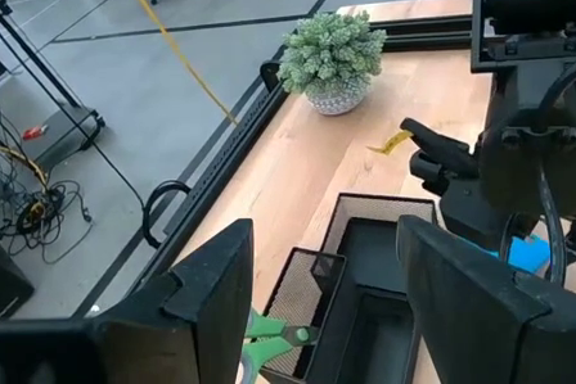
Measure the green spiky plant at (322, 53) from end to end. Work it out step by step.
Actual span: about 13.8 cm
Endpoints: (284, 55), (381, 52)
Span in the image = sqrt((381 - 284)^2 + (55 - 52)^2) = 97 px
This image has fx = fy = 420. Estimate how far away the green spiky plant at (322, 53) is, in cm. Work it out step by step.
Depth = focal length * actual span / span in the image = 420 * 13.8 / 97 = 59.8 cm
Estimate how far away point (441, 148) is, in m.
0.380
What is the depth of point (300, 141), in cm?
63.6
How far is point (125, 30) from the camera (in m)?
4.261
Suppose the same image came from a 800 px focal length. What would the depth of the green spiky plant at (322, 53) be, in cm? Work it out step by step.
Depth = focal length * actual span / span in the image = 800 * 13.8 / 97 = 113.8 cm
